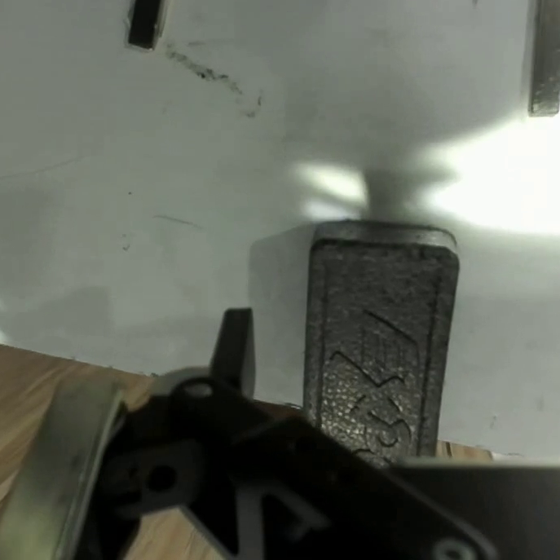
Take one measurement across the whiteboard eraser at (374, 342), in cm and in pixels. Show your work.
True size ≈ 4.9 cm
Endpoints: (304, 335), (447, 350)
Size in the image = sqrt((447 - 304)^2 + (350 - 335)^2) = 144 px
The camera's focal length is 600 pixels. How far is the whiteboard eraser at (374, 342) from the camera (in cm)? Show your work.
Distance from the camera = focal length * true size / size in the image = 600 * 4.9 / 144 = 20.4 cm
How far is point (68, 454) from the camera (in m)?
0.092
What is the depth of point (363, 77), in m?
0.212
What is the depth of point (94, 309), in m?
0.251
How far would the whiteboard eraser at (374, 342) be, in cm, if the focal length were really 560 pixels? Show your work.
Distance from the camera = focal length * true size / size in the image = 560 * 4.9 / 144 = 19.1 cm
